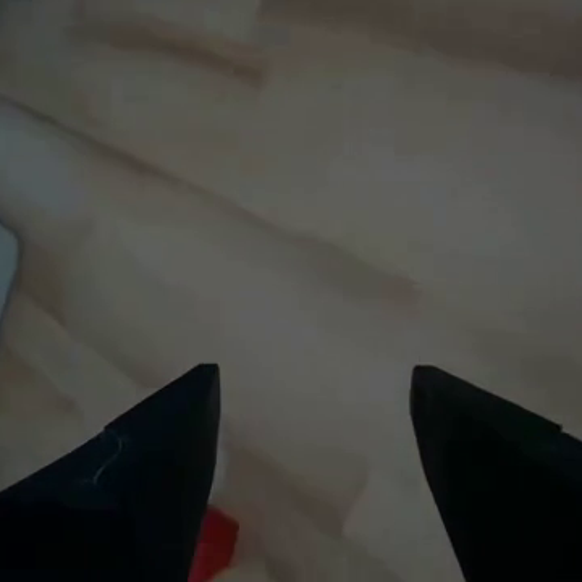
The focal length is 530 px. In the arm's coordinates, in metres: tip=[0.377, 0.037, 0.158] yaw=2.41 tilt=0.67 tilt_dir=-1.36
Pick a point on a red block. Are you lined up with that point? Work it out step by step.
Red block: pixel (214, 542)
Spot straight below the gripper: (483, 339)
Gap right in the image ≈ -0.146 m
Gap up in the image ≈ -0.125 m
Image right, in the arm's axes = (cos(yaw), sin(yaw)) = (cos(2.41), sin(2.41)) = (-0.744, 0.668)
Image up, in the arm's axes = (-sin(yaw), cos(yaw)) = (-0.668, -0.744)
Move = gap right · image right + gap up · image up = -0.146 · (-0.744, 0.668) + (-0.125) · (-0.668, -0.744) = (0.192, -0.005) m
Goal = tip + move = (0.377, 0.037) + (0.192, -0.005) = (0.569, 0.032) m
Distance to move = √(0.192² + (-0.005)²) = 0.192 m
Lined up (within 0.02 m)? 0.192 ≥ 0.02, so no
